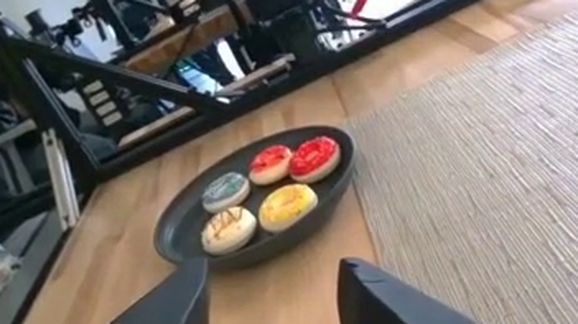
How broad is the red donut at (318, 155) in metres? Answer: around 0.049 m
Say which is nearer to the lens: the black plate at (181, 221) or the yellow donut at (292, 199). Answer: the yellow donut
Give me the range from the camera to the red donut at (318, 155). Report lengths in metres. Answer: around 0.478 m
